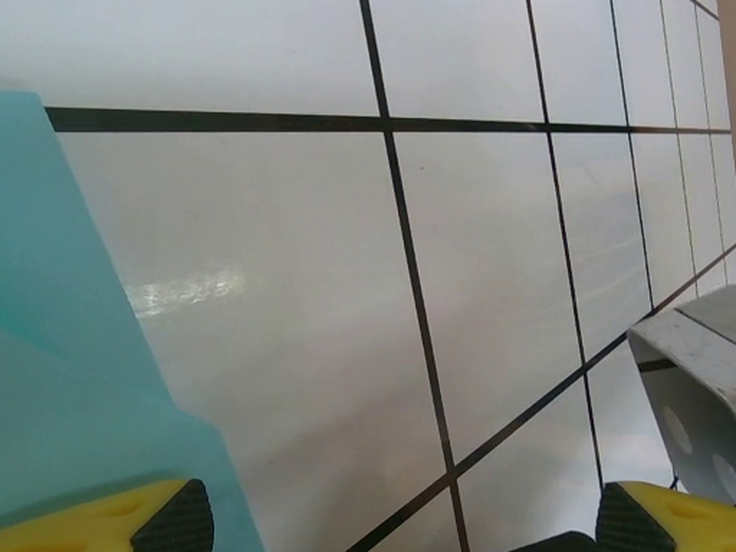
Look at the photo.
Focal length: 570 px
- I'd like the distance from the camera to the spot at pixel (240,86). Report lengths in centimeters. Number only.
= 12.0
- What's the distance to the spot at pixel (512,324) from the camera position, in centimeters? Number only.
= 19.3
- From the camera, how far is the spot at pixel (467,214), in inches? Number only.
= 7.0
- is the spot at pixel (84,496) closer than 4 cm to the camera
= no
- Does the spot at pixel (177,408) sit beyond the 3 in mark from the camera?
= yes
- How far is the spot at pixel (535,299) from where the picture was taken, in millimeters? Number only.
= 206
